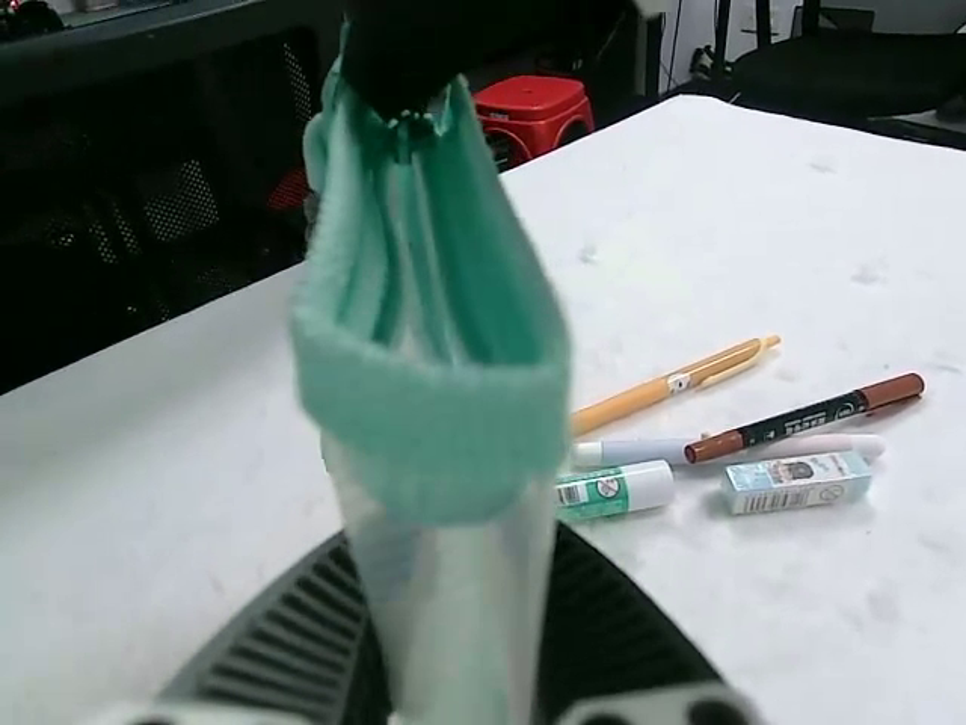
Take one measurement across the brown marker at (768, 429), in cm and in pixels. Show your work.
Actual size ≈ 12.1 cm
Edges: (685, 455), (923, 382)
Size in the image = √((923 − 685)² + (455 − 382)²) = 249 px
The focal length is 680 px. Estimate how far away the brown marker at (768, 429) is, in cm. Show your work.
Distance = focal length × actual size ÷ size in the image = 680 × 12.1 ÷ 249 = 33.0 cm
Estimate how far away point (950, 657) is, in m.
0.236
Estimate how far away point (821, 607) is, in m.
0.257
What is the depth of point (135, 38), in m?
0.408
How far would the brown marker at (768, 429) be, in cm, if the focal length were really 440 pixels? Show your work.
Distance = focal length × actual size ÷ size in the image = 440 × 12.1 ÷ 249 = 21.4 cm
